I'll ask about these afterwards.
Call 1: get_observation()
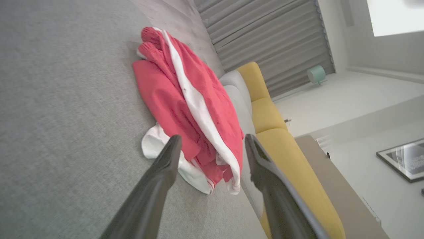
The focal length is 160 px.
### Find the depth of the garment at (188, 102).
Measured from the camera, the garment at (188, 102) is 0.7 ft away.

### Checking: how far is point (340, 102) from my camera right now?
The distance between the lens and point (340, 102) is 6.9 ft.

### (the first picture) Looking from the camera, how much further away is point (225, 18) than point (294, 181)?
The range offset of point (225, 18) beyond point (294, 181) is 7.1 ft.

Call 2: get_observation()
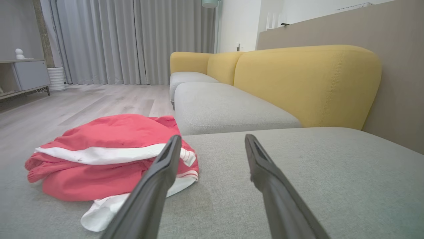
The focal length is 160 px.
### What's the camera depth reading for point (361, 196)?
The camera sees point (361, 196) at a depth of 0.8 ft.

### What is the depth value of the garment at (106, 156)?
The distance from the camera to the garment at (106, 156) is 0.7 ft.

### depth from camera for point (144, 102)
Measured from the camera, point (144, 102) is 6.8 ft away.

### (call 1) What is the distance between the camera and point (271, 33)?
The camera is separated from point (271, 33) by 10.2 ft.

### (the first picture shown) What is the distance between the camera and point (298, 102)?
Seen from the camera, point (298, 102) lies at a depth of 9.0 ft.

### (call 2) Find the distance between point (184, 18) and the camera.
Along the camera's viewing axis, point (184, 18) is 10.3 ft out.

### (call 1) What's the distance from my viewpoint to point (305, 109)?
The camera is separated from point (305, 109) by 7.8 ft.

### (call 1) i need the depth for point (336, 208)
Point (336, 208) sits 3.3 ft from the camera.

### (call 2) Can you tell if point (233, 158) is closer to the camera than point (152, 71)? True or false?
true

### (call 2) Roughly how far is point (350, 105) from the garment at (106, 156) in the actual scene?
Going straight from point (350, 105) to the garment at (106, 156) covers 3.0 ft.

